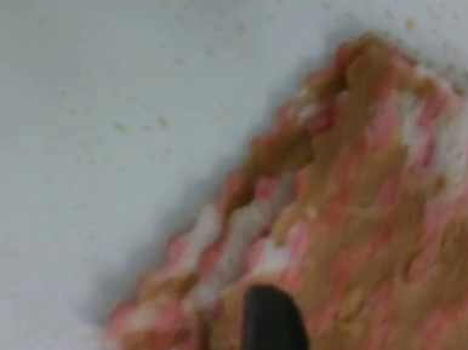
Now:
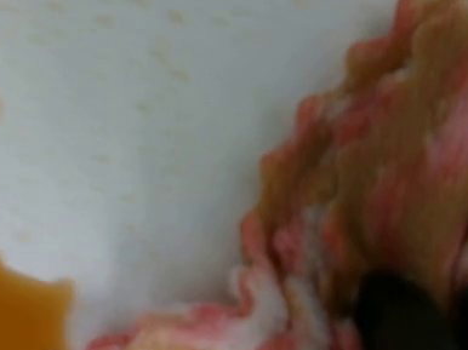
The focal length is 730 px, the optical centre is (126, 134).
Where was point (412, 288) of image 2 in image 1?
on the gripper
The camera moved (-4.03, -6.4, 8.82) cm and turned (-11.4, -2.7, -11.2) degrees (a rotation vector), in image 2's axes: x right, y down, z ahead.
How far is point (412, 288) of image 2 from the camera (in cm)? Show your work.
Match in image 1: it moves with the camera, so can't triangulate
Depth by eye: about 11.0 cm
